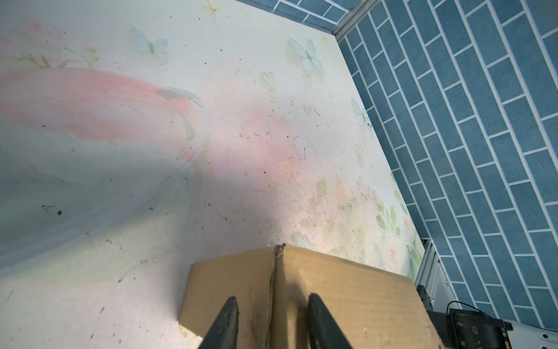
Give the two-axis move, ignoring depth, that centers the gripper on the box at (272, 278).
right by 0.1 centimeters, up by 1.3 centimeters

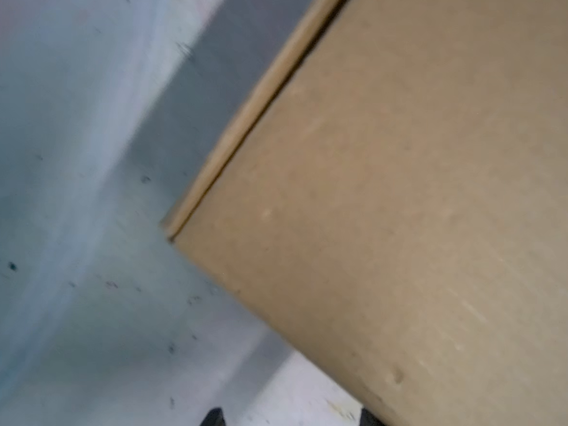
Give the two-axis move, ignoring depth, that centers the gripper on the cardboard at (482, 210).
right by 4.3 centimeters, up by 6.0 centimeters

